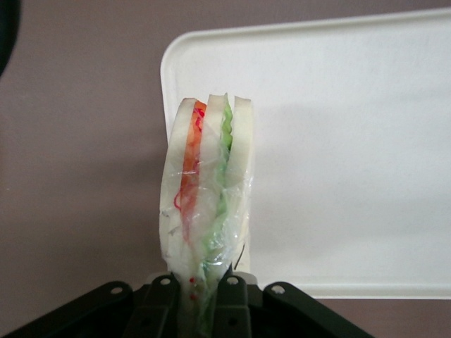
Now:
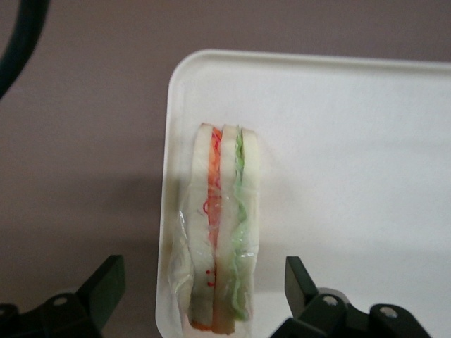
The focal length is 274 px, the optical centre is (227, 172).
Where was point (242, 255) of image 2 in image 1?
moved
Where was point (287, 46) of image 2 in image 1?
[261, 17]
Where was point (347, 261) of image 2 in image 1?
[339, 203]
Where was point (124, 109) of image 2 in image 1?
[123, 98]
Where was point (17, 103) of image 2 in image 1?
[26, 107]
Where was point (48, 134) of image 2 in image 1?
[60, 132]
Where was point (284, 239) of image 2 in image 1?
[282, 192]
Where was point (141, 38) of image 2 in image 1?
[128, 29]
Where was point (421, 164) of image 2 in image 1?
[394, 109]
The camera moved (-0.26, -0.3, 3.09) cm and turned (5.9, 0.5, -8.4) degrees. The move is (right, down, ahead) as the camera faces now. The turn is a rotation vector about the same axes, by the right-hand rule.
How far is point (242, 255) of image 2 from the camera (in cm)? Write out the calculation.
Same point in image 1: it moved, so can't triangulate
Depth by eye ~ 18.1 cm
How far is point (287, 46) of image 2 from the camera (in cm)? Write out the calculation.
Same point in image 1: (261, 17)
Lens distortion: small
Without the rotation = (261, 17) rotated by (-5.9, -0.5, 8.4) degrees = (276, 58)
Disparity in y = 58 - 46 = 12 px
Pixels from centre = 58 - 172 = -114 px
Depth = (focal length * move down - pixels from centre * move ahead) / disparity = (274 * (-0.3) - (-114) * 3.09) / 12 = (-82.2 - (-352.26)) / 12 = 270.06 / 12 = 22.5 cm
